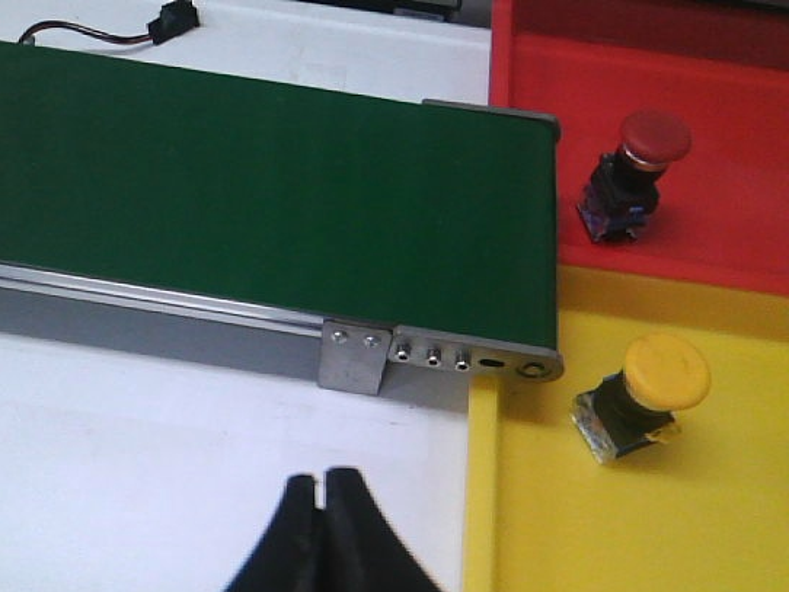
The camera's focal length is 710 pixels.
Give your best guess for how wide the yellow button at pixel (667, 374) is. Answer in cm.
3.7 cm.
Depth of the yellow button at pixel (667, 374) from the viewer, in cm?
32.4 cm.
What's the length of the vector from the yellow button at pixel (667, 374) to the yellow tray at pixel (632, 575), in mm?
102 mm.
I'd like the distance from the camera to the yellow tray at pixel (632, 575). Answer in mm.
350 mm.
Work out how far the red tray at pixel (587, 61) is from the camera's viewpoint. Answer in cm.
53.9 cm.
